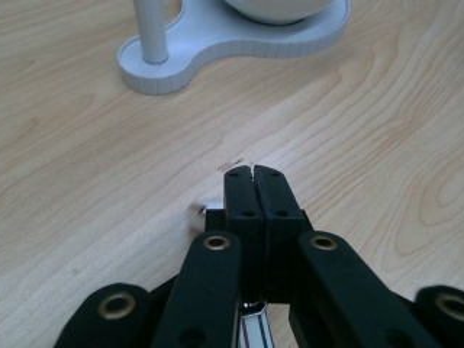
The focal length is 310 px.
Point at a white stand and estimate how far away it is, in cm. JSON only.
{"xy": [212, 34], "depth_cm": 26.4}
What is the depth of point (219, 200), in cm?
19.5
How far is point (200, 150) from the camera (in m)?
0.22
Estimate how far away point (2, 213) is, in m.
0.18
